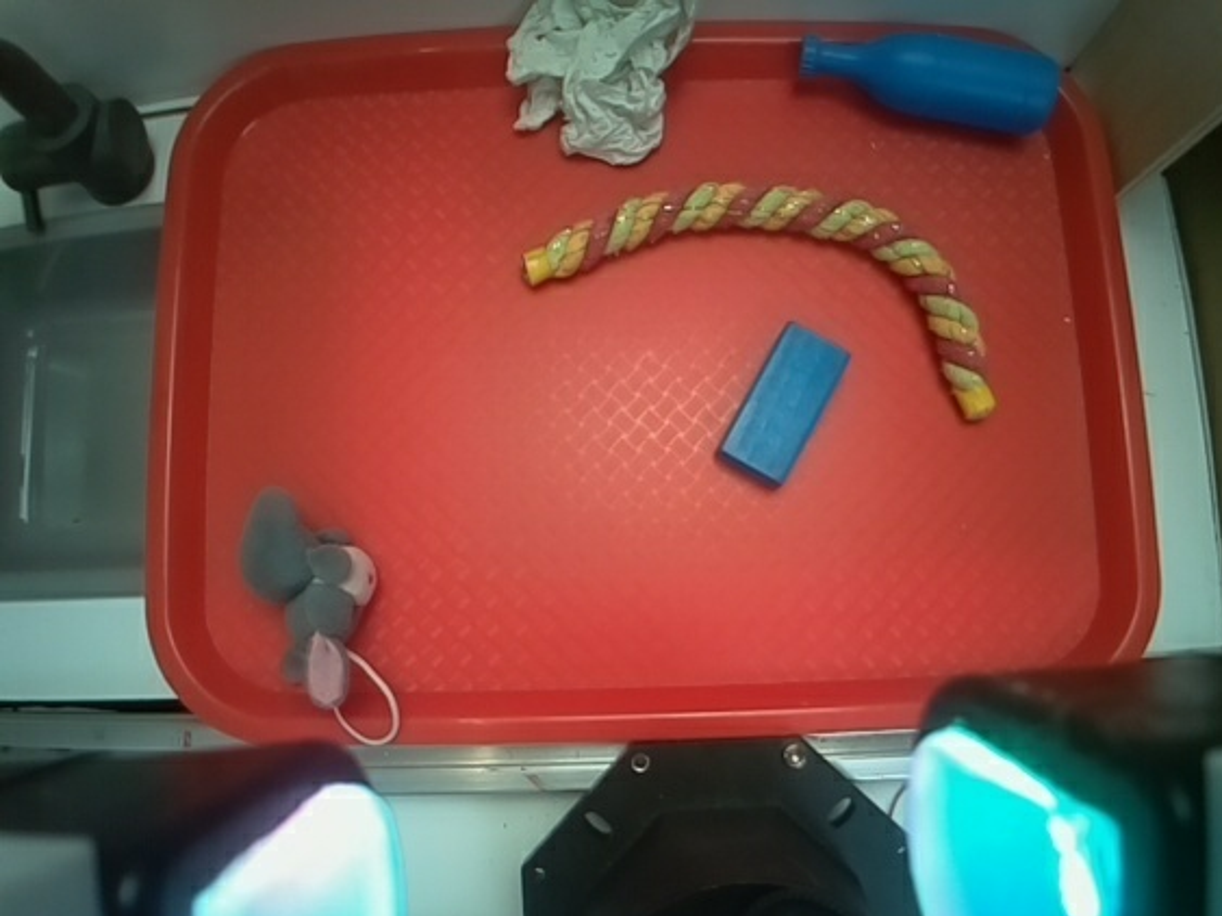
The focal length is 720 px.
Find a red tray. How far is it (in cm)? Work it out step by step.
Location: (591, 584)
Endpoints: (157, 393), (1136, 374)
Size in the image = √((1136 - 157)² + (393 - 374)²) = 979 px
True size ≈ 40.2 cm
Depth = focal length × true size / size in the image = 720 × 40.2 / 979 = 29.6 cm
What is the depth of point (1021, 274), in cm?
30.3
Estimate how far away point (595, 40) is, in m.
0.275
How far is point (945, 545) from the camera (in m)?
0.294
